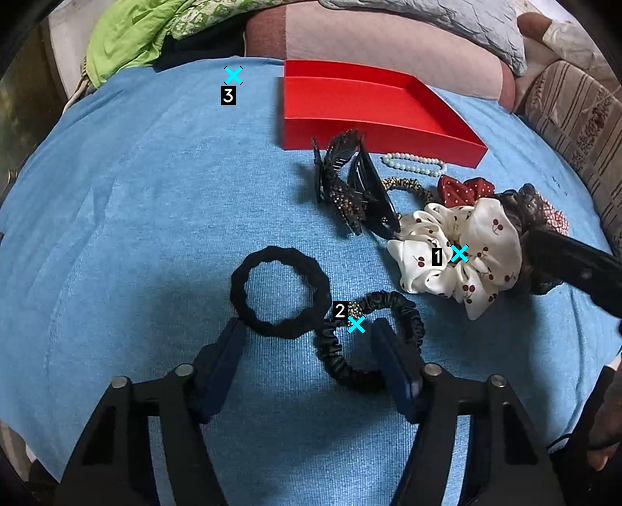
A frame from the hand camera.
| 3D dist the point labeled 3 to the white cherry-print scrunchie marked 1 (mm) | 457 |
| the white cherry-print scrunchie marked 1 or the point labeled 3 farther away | point labeled 3 |
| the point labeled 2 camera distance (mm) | 124 |
